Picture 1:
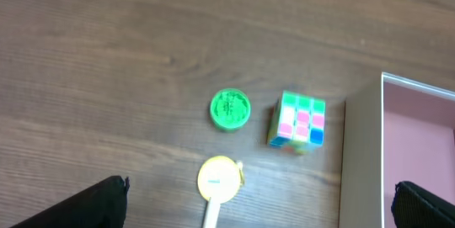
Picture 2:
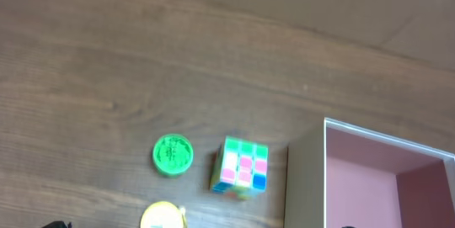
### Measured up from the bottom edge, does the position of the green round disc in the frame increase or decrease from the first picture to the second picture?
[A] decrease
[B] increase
A

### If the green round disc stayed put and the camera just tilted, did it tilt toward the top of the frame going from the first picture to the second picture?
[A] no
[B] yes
B

